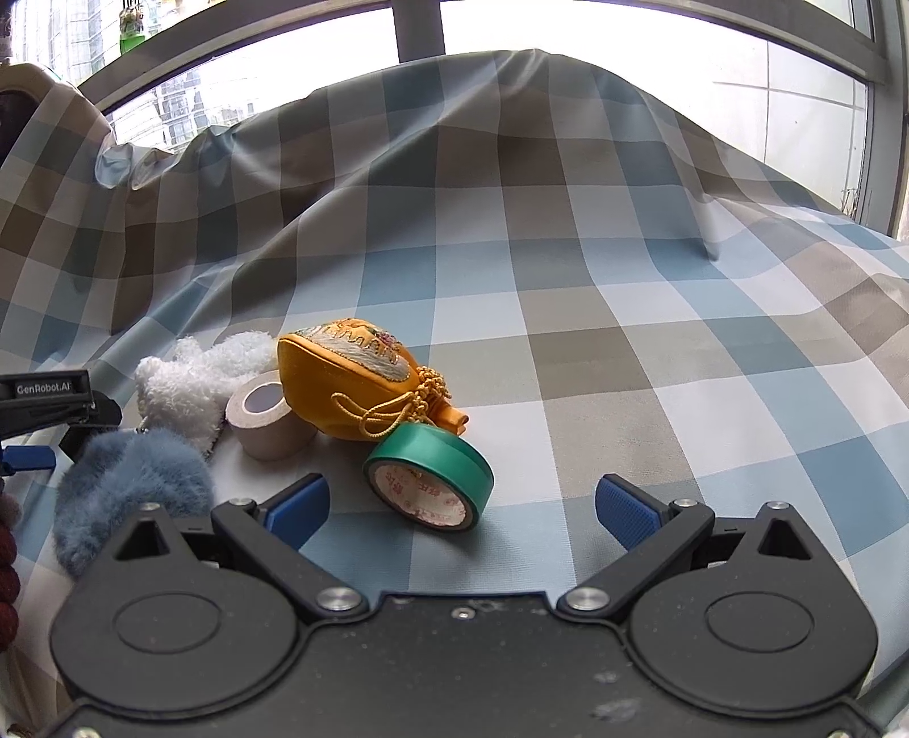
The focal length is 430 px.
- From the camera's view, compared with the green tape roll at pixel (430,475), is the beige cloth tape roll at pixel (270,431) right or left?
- left
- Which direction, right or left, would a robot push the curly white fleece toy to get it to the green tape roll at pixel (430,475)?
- right
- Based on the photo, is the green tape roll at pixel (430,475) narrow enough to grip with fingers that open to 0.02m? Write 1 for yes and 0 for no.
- 0
